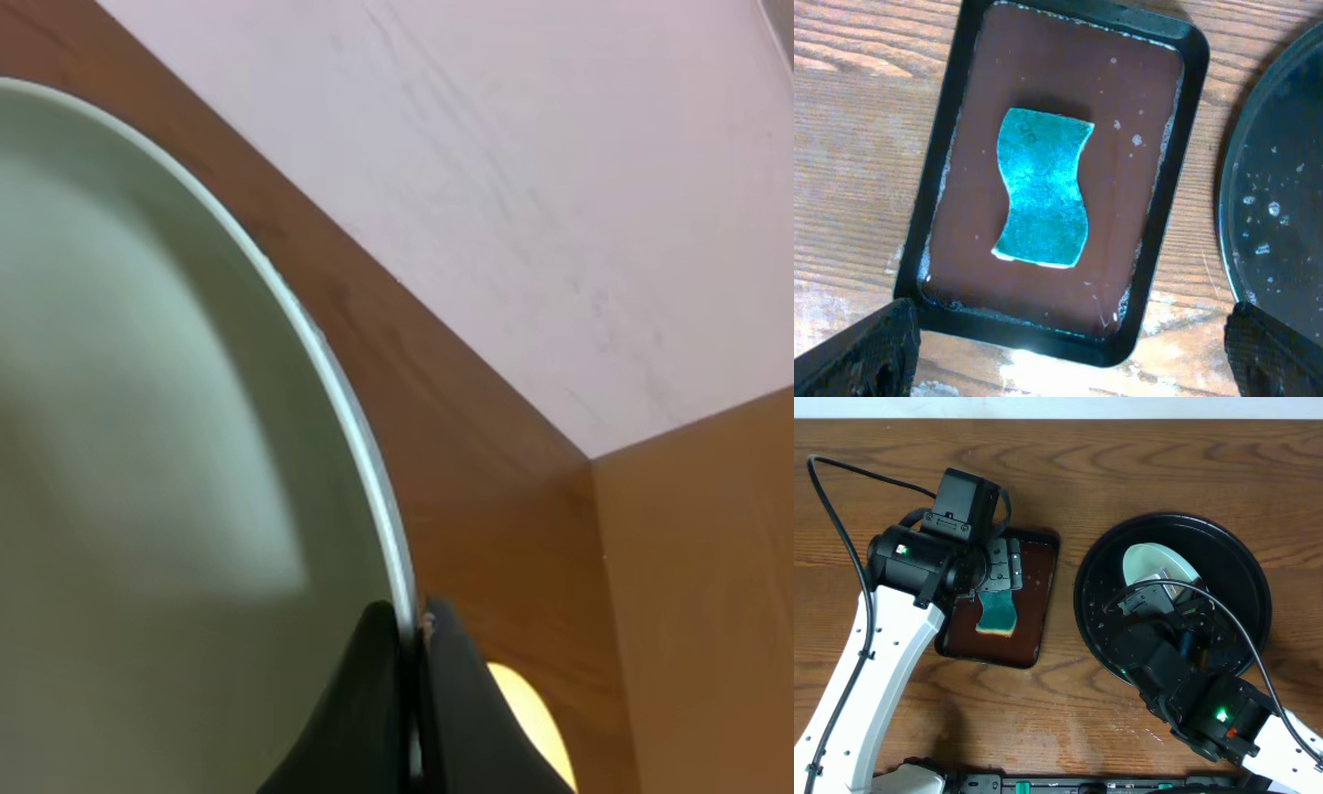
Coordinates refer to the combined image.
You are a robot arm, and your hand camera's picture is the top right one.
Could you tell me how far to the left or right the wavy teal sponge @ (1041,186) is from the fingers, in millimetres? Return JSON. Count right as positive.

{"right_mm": -24}

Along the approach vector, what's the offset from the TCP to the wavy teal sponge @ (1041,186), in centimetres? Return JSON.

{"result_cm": 19.2}

